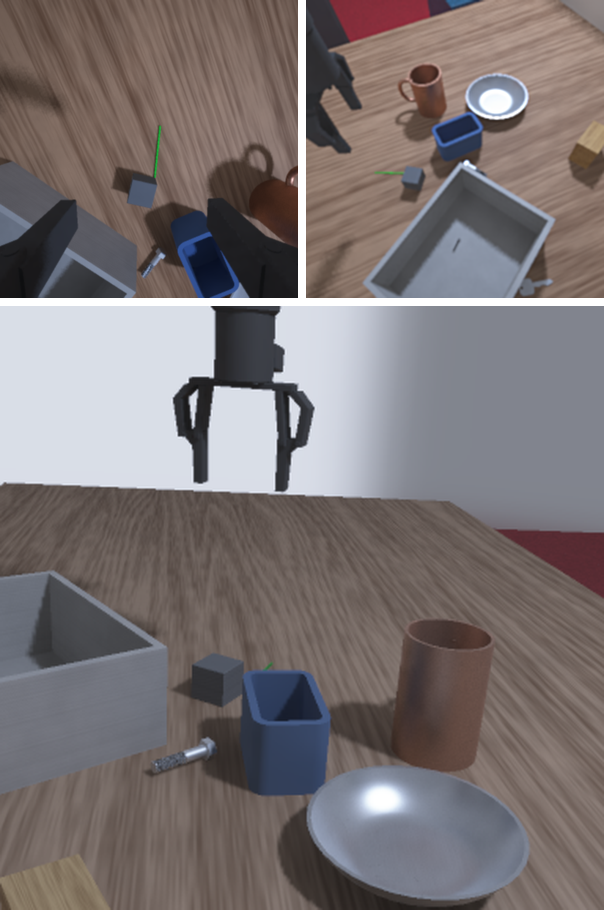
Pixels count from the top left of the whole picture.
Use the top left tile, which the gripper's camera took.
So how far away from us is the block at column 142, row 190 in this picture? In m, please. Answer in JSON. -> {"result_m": 0.272}
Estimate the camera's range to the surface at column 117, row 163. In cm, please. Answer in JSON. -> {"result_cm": 30.0}
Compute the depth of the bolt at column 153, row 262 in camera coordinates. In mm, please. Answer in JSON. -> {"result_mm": 314}
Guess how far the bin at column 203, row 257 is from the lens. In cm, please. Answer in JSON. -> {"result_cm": 32.7}
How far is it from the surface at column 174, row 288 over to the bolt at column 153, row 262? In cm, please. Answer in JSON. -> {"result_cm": 7.1}
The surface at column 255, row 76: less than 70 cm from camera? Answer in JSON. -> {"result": true}
